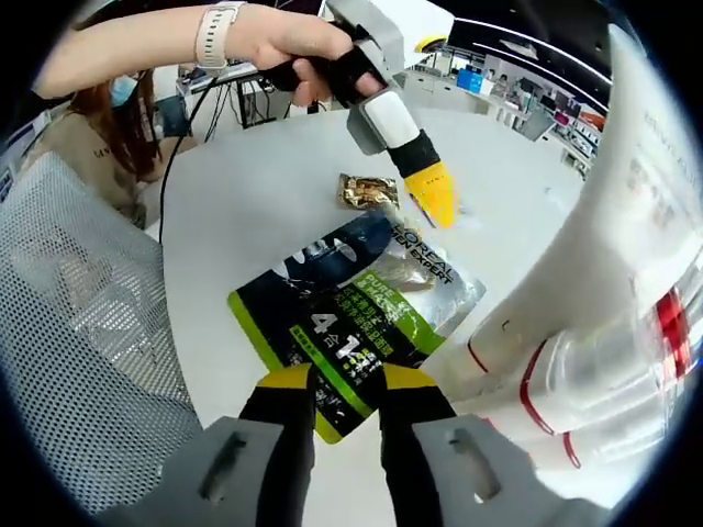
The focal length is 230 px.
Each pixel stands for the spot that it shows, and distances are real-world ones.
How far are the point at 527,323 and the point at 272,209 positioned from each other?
0.212m

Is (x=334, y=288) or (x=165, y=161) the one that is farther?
(x=165, y=161)

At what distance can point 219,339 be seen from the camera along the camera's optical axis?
12.6cm

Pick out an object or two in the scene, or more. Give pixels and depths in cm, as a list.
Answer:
- gold sachet [367,189]: 23.4 cm

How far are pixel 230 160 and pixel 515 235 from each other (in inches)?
14.98

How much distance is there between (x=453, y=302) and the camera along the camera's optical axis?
138 millimetres

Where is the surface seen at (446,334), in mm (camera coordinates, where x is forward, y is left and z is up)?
(127, -59, -43)

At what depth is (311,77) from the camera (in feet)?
0.397

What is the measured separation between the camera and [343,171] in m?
0.258

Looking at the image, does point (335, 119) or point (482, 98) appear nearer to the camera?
point (335, 119)

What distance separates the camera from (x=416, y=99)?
2.235m

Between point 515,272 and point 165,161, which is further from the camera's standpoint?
point 165,161

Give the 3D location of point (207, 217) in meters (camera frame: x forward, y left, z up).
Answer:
(0.197, 0.141, 0.045)

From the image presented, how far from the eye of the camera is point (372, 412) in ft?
0.315

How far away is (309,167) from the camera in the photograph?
0.856ft

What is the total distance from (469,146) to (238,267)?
463 mm

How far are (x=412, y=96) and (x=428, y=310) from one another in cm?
308.7

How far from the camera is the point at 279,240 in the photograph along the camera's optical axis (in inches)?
7.17
